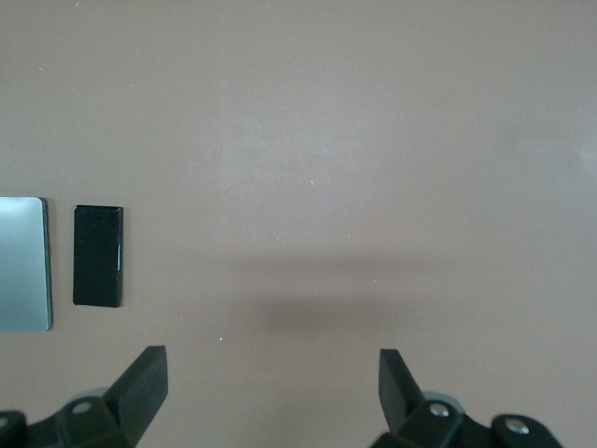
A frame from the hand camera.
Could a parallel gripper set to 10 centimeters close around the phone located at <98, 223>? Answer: Yes.
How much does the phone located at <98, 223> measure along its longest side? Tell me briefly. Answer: About 15.6 centimeters, I think.
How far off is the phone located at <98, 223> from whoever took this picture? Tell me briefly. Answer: The depth is 55.2 centimeters.
